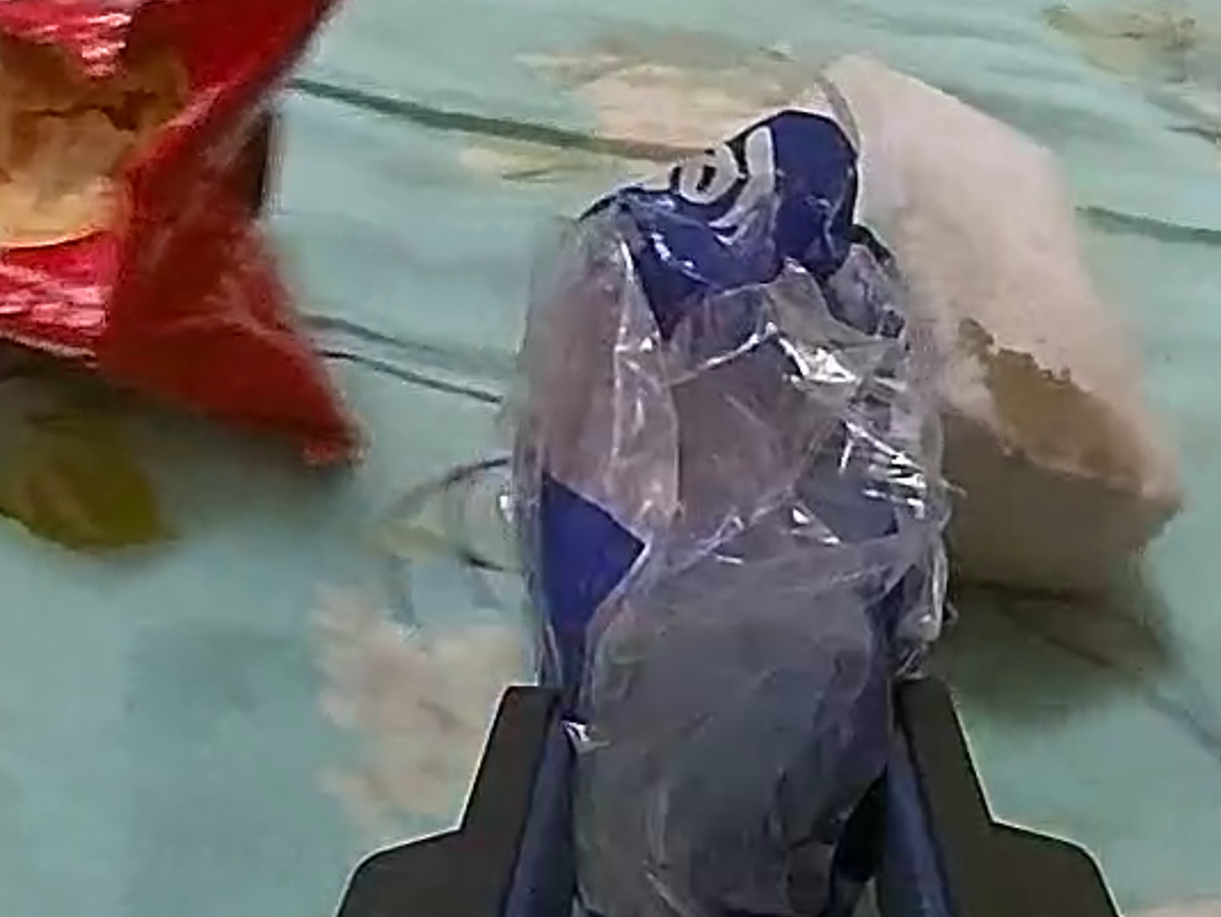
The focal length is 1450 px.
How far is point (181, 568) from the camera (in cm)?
18.1
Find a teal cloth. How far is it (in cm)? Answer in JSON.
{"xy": [37, 716], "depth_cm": 15.9}
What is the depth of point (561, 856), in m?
0.099
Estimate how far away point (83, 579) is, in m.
0.176
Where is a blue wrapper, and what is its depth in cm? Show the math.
Location: (723, 458)
Opposite edges: (535, 607), (942, 547)
Size in pixels = sqrt((942 - 535)^2 + (607 - 547)^2) = 411 px
Real size ≈ 3.3 cm
Distance = focal length * real size / size in pixels = 1450 * 3.3 / 411 = 11.6 cm
